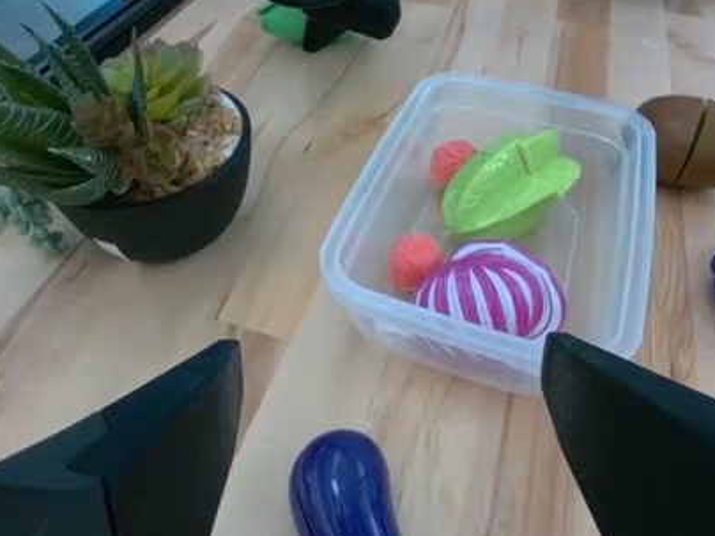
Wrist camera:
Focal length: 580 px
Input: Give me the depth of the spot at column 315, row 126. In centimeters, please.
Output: Approximately 37.6 centimeters.
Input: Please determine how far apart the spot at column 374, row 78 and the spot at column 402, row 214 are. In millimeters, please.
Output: Approximately 161 millimeters.
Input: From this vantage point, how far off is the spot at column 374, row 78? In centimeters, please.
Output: Approximately 41.6 centimeters.
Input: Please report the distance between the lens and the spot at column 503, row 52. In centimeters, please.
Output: Approximately 44.7 centimeters.
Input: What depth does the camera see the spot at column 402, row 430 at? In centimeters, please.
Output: Approximately 23.5 centimeters.
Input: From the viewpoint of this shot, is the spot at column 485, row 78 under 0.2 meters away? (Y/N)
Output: N.
